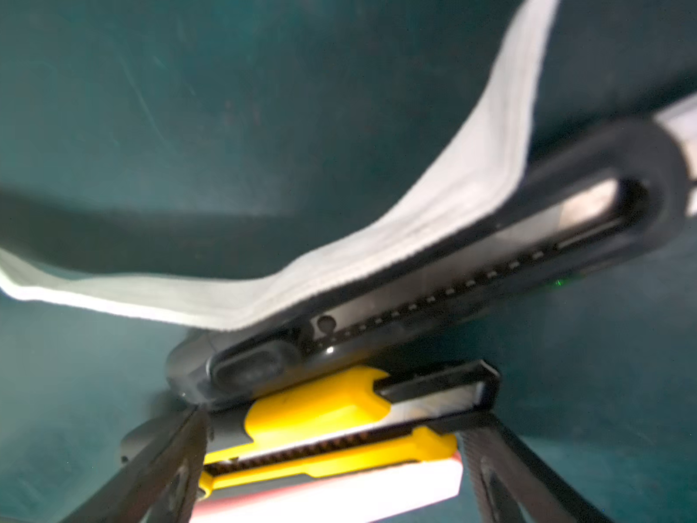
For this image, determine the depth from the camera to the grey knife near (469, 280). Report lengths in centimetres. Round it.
8 cm

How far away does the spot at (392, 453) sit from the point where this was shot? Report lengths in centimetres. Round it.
8 cm

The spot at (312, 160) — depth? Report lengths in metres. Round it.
0.08 m

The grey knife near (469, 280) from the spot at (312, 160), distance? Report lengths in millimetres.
49 mm

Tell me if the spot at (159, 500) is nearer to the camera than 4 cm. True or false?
False

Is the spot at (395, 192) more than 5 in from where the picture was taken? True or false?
False

